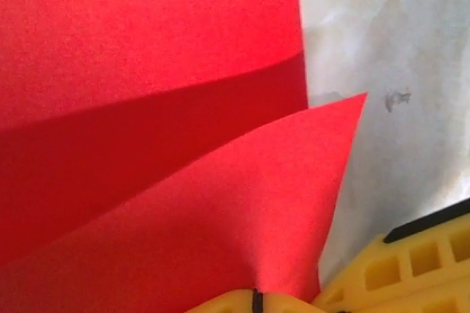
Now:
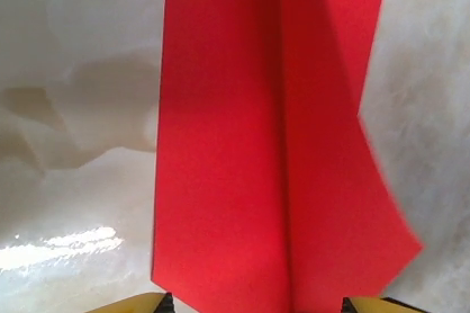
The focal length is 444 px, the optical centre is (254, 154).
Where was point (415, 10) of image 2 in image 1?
out of view
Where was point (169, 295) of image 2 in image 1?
on the gripper
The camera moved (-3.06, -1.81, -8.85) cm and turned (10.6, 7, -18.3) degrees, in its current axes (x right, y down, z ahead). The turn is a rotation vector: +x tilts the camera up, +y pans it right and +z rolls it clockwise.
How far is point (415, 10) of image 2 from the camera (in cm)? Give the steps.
Same point in image 1: out of view, so can't triangulate
Estimated depth ≈ 20.5 cm
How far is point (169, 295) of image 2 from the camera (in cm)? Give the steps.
Same point in image 1: it moves with the camera, so can't triangulate
Estimated depth ≈ 9.0 cm
